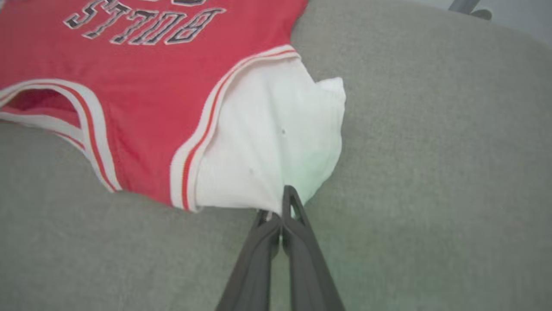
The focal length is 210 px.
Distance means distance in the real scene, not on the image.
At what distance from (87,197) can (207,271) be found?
107 millimetres

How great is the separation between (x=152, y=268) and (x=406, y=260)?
0.17m

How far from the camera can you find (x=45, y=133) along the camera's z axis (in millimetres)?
176

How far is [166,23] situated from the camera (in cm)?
20.6

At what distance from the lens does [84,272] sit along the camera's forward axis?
0.14 metres

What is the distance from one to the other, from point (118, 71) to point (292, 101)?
154 mm

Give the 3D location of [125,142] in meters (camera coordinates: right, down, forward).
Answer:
(-0.102, -0.008, 0.146)

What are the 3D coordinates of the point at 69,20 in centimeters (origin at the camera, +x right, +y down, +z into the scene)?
(-21.9, -14.2, 21.7)

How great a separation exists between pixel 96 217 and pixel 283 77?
0.17 meters

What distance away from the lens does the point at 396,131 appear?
0.573ft

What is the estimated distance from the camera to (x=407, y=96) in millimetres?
188

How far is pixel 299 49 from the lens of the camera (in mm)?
206

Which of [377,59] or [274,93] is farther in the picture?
[377,59]

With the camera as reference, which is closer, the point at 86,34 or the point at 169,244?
the point at 169,244

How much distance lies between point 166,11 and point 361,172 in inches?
9.54

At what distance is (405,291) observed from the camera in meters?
0.14

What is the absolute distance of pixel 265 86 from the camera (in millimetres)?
143

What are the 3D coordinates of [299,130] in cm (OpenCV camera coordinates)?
(1.5, -1.4, 13.3)

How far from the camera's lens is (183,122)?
5.87 inches

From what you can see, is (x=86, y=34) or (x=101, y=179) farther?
(x=86, y=34)

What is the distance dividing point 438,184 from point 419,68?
114 mm
